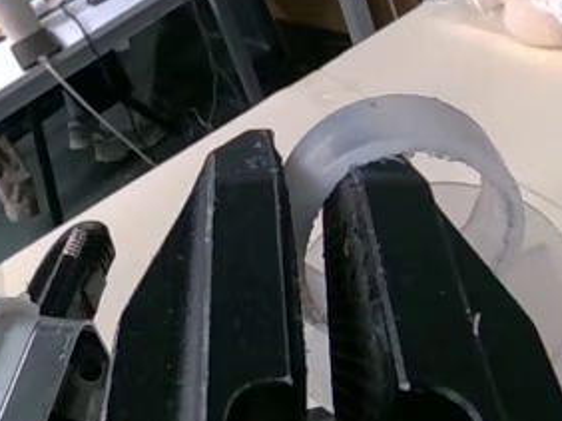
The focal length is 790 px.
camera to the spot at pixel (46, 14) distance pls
60.8 in
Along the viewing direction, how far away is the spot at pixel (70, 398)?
5.2 in
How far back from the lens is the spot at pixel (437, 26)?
27.3 in
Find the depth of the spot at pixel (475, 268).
2.9 in
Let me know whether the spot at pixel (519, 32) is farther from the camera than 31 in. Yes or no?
No
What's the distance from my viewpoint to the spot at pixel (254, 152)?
3.4 in
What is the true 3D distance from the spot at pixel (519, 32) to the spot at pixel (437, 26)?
4.3 in
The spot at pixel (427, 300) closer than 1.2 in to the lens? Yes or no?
No
